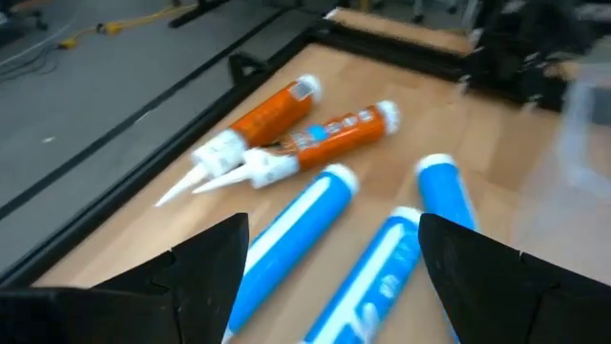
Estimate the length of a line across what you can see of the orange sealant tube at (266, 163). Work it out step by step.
Real size ~ 28.7 cm
Opposite edges: (193, 191), (398, 114)
Apparent size = sqrt((398 - 193)**2 + (191 - 114)**2) = 219 px
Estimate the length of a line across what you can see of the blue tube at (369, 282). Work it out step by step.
Real size ~ 4.6 cm
Opposite edges: (351, 270), (395, 300)
Apparent size = sqrt((395 - 351)**2 + (300 - 270)**2) = 53 px
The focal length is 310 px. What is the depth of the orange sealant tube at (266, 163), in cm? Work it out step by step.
Distance from the camera = focal length * real size / apparent size = 310 * 28.7 / 219 = 40.6 cm
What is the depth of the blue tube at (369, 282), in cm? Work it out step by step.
Distance from the camera = focal length * real size / apparent size = 310 * 4.6 / 53 = 26.9 cm
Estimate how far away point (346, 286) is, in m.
0.276
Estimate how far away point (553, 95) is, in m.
0.495
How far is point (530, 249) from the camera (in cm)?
34.0
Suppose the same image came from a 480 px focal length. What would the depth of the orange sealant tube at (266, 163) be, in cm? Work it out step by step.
Distance from the camera = focal length * real size / apparent size = 480 * 28.7 / 219 = 62.9 cm
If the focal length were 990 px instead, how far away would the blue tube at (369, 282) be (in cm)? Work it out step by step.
Distance from the camera = focal length * real size / apparent size = 990 * 4.6 / 53 = 85.9 cm
